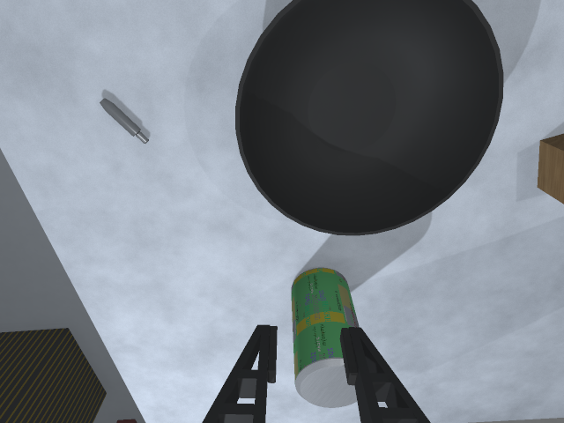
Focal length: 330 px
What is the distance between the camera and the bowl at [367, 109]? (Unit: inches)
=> 11.0 in
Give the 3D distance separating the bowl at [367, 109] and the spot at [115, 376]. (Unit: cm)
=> 218.7 cm
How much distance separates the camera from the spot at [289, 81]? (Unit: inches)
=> 10.4 in
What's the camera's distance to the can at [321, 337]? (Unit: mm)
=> 285 mm
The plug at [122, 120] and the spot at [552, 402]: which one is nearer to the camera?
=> the plug at [122, 120]
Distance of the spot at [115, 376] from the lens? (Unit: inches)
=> 75.0 in
